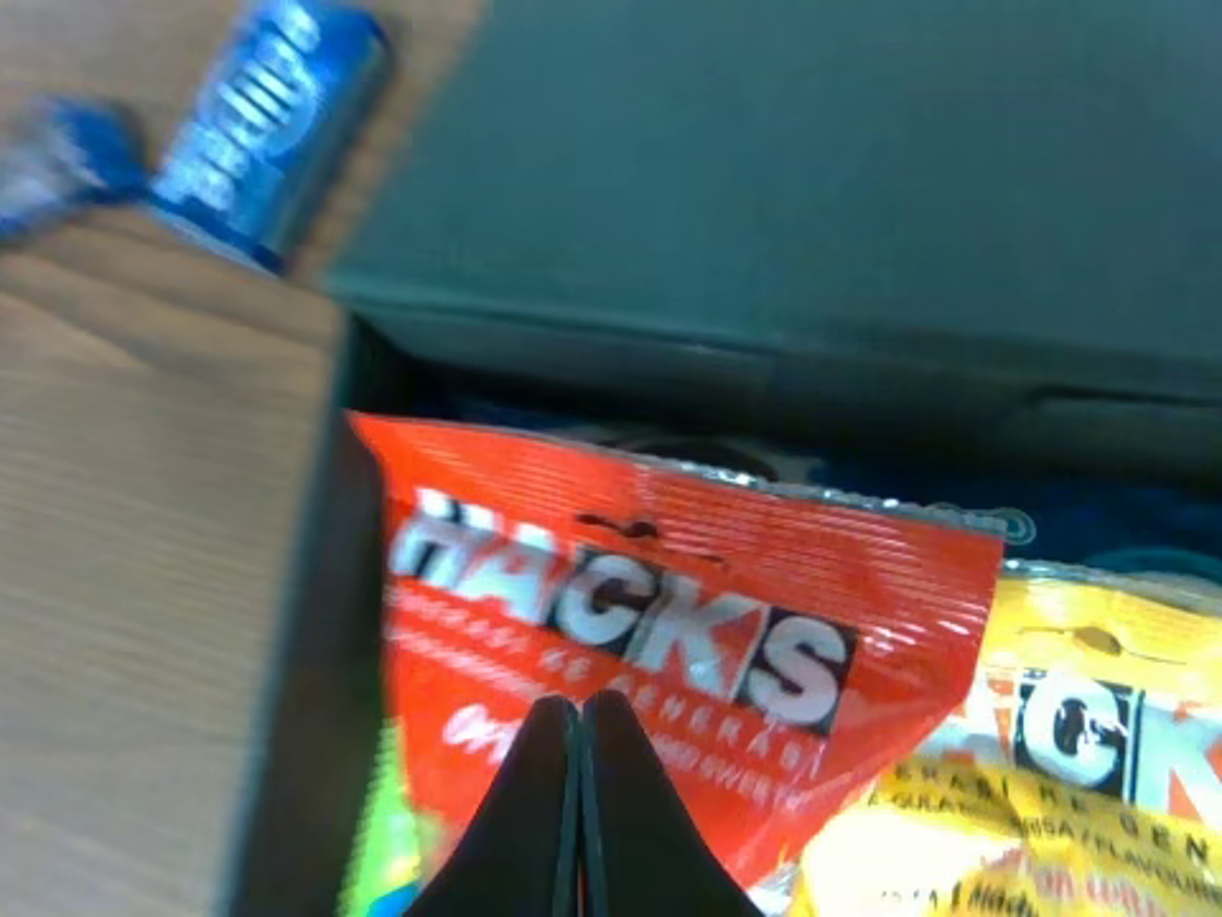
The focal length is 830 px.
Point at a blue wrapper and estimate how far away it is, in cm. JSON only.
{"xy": [301, 67], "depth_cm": 22.8}
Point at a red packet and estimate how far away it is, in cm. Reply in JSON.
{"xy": [602, 571], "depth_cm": 15.0}
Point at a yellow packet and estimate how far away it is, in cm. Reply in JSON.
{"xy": [1149, 780], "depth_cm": 13.7}
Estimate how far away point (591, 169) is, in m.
0.159
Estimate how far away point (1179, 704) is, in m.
0.137
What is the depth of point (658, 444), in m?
0.171
